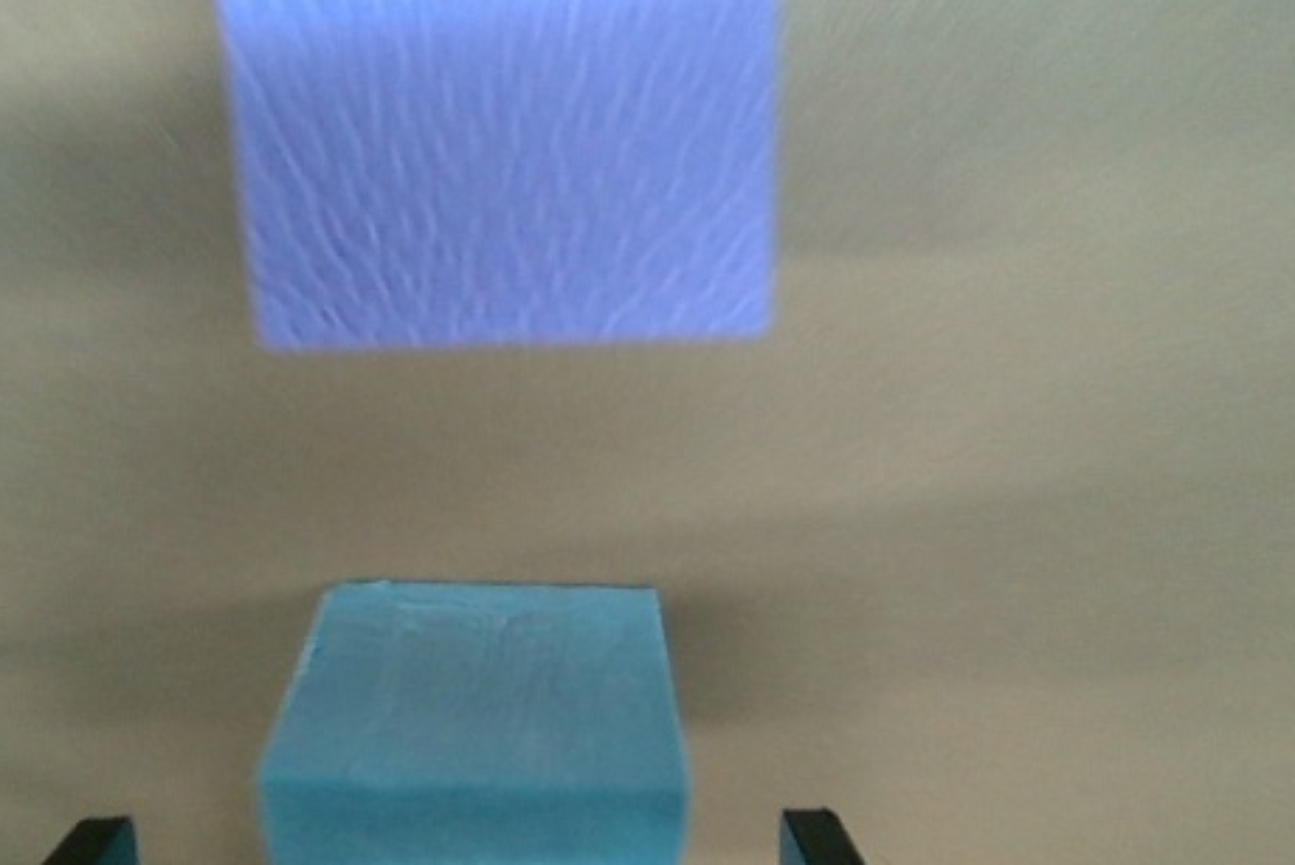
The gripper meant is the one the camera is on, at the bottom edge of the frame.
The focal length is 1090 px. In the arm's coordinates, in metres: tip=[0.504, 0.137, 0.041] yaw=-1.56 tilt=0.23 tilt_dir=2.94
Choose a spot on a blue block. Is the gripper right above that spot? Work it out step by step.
Blue block: at (474, 860)
Where the gripper would land: (461, 838)
Error right in the image ≈ 0.004 m
Error up in the image ≈ 0.009 m (as if seen from straight overhead; perspective puts the point's pixel below the landing spot)
Image right, in the arm's axes = (cos(yaw), sin(yaw)) = (cos(-1.56), sin(-1.56)) = (0.011, -1.000)
Image up, in the arm's axes = (-sin(yaw), cos(yaw)) = (1.000, 0.011)
Move = error right × image right + error up × image up = 0.004 × (0.011, -1.000) + 0.009 × (1.000, 0.011) = (0.009, -0.004) m
New position = tip + move = (0.504, 0.137) + (0.009, -0.004) = (0.513, 0.133) m
Distance to move = √(0.009² + (-0.004)²) = 0.010 m
Lined up (within 0.02 m)? 0.010 < 0.02, so yes
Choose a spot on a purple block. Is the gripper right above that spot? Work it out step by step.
Purple block: at (491, 43)
Where the gripper would land: (461, 838)
Error right in the image ≈ 0.008 m
Error up in the image ≈ 0.112 m
Image right, in the arm's axes = (cos(yaw), sin(yaw)) = (cos(-1.56), sin(-1.56)) = (0.011, -1.000)
Image up, in the arm's axes = (-sin(yaw), cos(yaw)) = (1.000, 0.011)
Move = error right × image right + error up × image up = 0.008 × (0.011, -1.000) + 0.112 × (1.000, 0.011) = (0.112, -0.007) m
New position = tip + move = (0.504, 0.137) + (0.112, -0.007) = (0.616, 0.130) m
Distance to move = √(0.112² + (-0.007)²) = 0.112 m
Lined up (within 0.02 m)? 0.112 ≥ 0.02, so no
